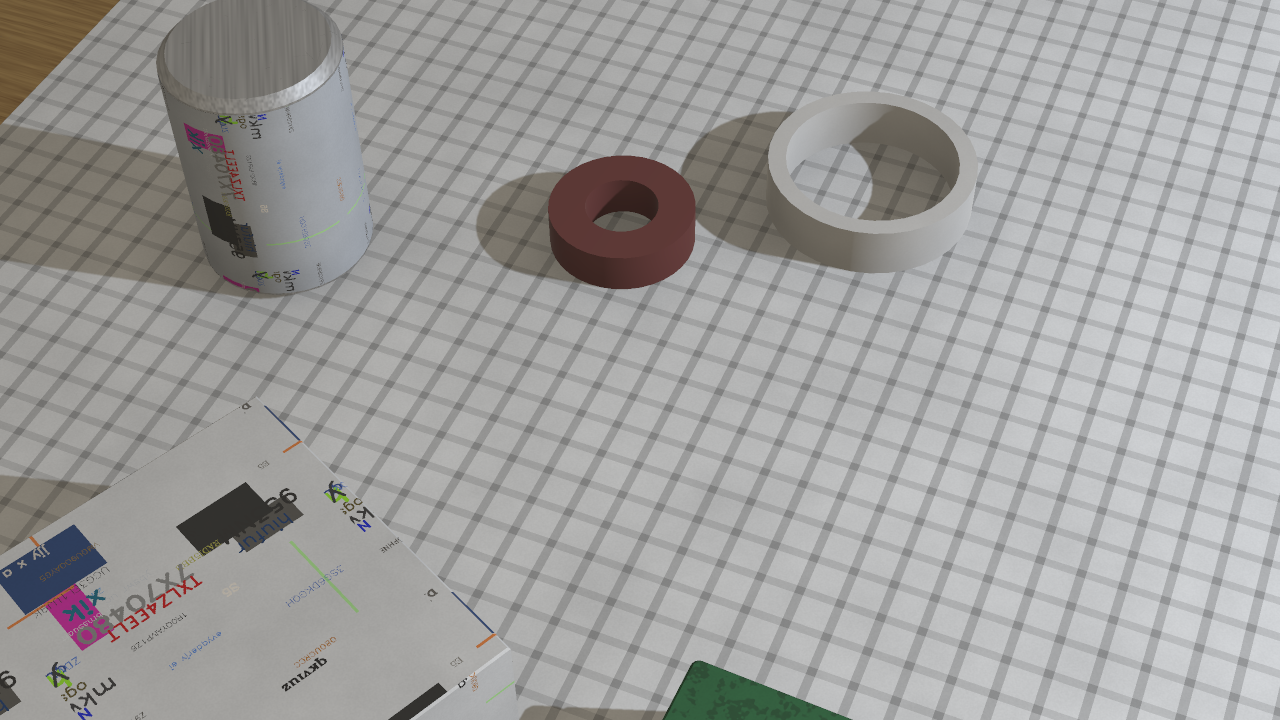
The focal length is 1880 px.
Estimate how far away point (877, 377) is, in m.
0.773
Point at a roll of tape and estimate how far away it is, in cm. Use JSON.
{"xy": [869, 236], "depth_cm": 79.5}
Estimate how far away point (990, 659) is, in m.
0.683
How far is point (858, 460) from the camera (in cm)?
74.4
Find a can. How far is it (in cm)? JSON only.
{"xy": [268, 142], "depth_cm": 73.8}
